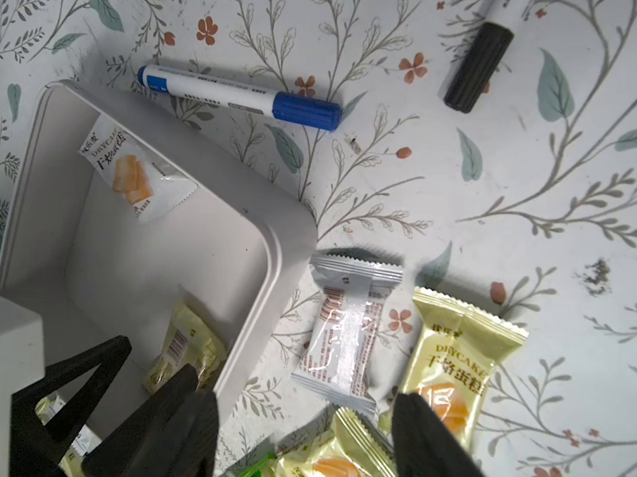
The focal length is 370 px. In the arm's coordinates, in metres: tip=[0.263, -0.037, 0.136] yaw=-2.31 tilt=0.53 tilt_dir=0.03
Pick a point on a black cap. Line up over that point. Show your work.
Black cap: pixel (494, 39)
Where the gripper would land: (392, 278)
Offset right in the picture ≈ 0.046 m
Offset up in the picture ≈ 0.114 m
Picture right, in the arm's axes = (cos(yaw), sin(yaw)) = (cos(-2.31), sin(-2.31)) = (-0.674, -0.739)
Picture up, in the arm's axes = (-sin(yaw), cos(yaw)) = (0.739, -0.674)
Move = offset right × picture right + offset up × picture up = 0.046 × (-0.674, -0.739) + 0.114 × (0.739, -0.674) = (0.053, -0.111) m
Goal = tip + move = (0.263, -0.037) + (0.053, -0.111) = (0.316, -0.148) m
Distance to move = √(0.053² + (-0.111)²) = 0.123 m
Already lined up (within 0.02 m)? 0.123 ≥ 0.02, so no
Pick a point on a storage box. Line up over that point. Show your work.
Storage box: pixel (96, 269)
Where the gripper would land: (392, 278)
Offset right in the picture ≈ -0.240 m
Offset up in the picture ≈ -0.020 m, after correcting for the viewing angle (in raw pixels, the point is above the landing spot)
Picture right, in the arm's axes = (cos(yaw), sin(yaw)) = (cos(-2.31), sin(-2.31)) = (-0.674, -0.739)
Picture up, in the arm's axes = (-sin(yaw), cos(yaw)) = (0.739, -0.674)
Move = offset right × picture right + offset up × picture up = -0.240 × (-0.674, -0.739) + (-0.020) × (0.739, -0.674) = (0.147, 0.191) m
Goal = tip + move = (0.263, -0.037) + (0.147, 0.191) = (0.410, 0.154) m
Distance to move = √(0.147² + 0.191²) = 0.241 m
Already lined up (within 0.02 m)? 0.241 ≥ 0.02, so no
